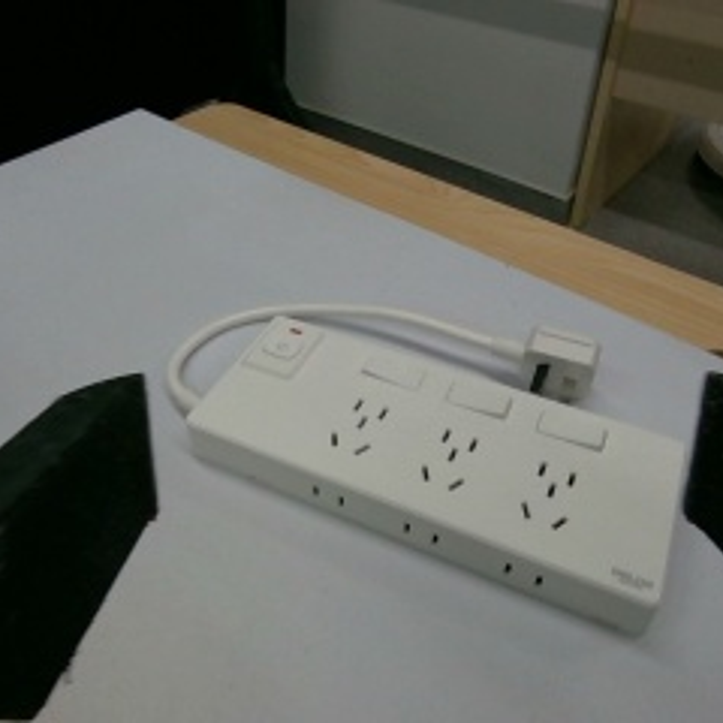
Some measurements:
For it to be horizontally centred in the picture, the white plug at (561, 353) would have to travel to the left.
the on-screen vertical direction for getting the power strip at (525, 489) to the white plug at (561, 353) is up
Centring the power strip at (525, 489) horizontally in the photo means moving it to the left.
